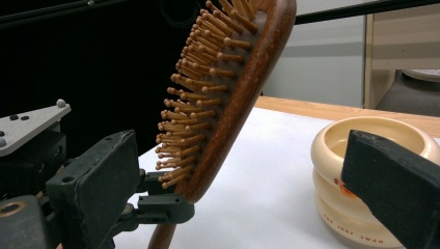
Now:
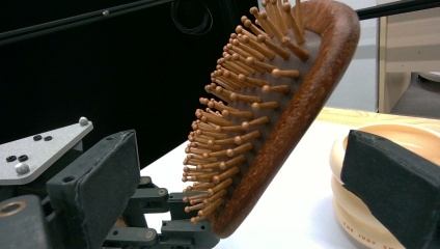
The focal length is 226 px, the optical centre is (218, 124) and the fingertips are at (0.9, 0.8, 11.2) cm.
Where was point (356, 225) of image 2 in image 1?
[336, 217]
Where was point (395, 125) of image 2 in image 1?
[376, 119]
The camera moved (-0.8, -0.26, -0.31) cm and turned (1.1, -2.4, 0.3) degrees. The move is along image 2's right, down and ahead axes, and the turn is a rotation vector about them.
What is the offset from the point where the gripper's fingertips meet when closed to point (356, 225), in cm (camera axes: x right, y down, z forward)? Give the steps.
Match in image 1: (336, 217)
Lens distortion: small
Corrected for the turn = (336, 217) rotated by (-1.1, 2.4, -0.3) degrees = (350, 224)
Shift in x = 350 - 356 = -6 px, too small to triangulate
Depth by eye ≈ 21.9 cm
Right of the camera ≈ 13.5 cm
Down from the camera ≈ 9.9 cm
Offset = (right, down, depth) - fingertips = (13.5, 9.9, 21.9) - (0.9, 0.8, 11.2) = (12.6, 9.1, 10.7) cm
Is that point where the fingertips would close? no
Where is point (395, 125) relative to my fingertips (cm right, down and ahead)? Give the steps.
Match in image 1: (376, 119)
Lens distortion: small
Corrected for the turn = (376, 119) rotated by (-1.1, 2.4, -0.3) degrees = (390, 122)
Shift in x = 390 - 395 = -5 px, too small to triangulate
Depth by eye ≈ 22.6 cm
Right of the camera ≈ 17.9 cm
Down from the camera ≈ 0.0 cm
Offset = (right, down, depth) - fingertips = (17.9, 0.0, 22.6) - (0.9, 0.8, 11.2) = (17.0, -0.8, 11.4) cm
Is that point where the fingertips would close? no
